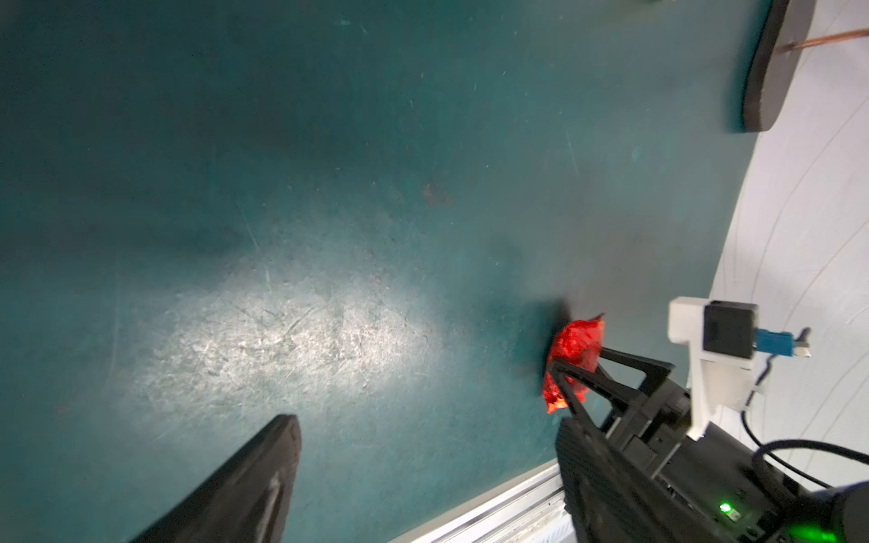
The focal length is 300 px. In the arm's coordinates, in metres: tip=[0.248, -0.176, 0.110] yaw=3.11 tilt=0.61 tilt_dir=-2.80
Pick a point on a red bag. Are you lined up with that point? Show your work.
Red bag: at (577, 342)
Where the gripper would land if lowered vertically: (335, 315)
Error right in the picture ~ 0.215 m
Error up in the picture ~ -0.069 m
Picture right, in the arm's axes = (cos(yaw), sin(yaw)) = (cos(3.11), sin(3.11)) = (-1.000, 0.032)
Picture up, in the arm's axes = (-sin(yaw), cos(yaw)) = (-0.032, -1.000)
Move = error right * picture right + error up * picture up = 0.215 * (-1.000, 0.032) + (-0.069) * (-0.032, -1.000) = (-0.213, 0.076) m
Target = tip + move = (0.248, -0.176) + (-0.213, 0.076) = (0.035, -0.100) m
Length of the move = sqrt((-0.213)**2 + 0.076**2) = 0.226 m
Lined up (within 0.02 m)? 0.226 >= 0.02, so no
